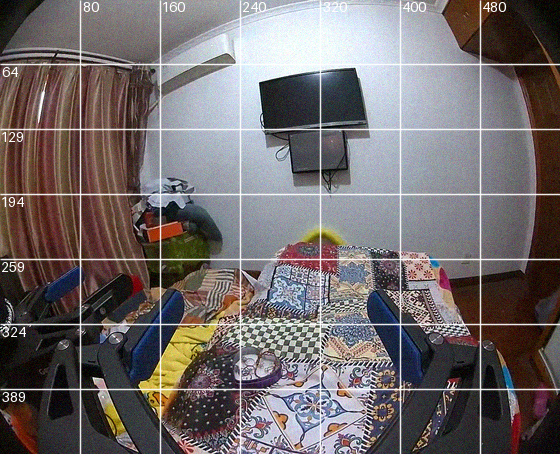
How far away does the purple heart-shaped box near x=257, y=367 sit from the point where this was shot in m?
Somewhere near 0.37 m.
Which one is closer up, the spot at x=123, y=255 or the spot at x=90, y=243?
The spot at x=90, y=243 is closer to the camera.
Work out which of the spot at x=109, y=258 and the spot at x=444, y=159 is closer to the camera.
the spot at x=444, y=159
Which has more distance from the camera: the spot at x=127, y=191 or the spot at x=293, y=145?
The spot at x=127, y=191 is more distant.
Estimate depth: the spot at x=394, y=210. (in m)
1.43 m from the camera.
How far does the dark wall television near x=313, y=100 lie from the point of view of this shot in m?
About 1.34 m.
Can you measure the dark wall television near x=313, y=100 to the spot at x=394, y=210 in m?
~0.98 m
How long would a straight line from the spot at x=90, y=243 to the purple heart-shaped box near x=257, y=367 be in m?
Straight line: 1.73 m.
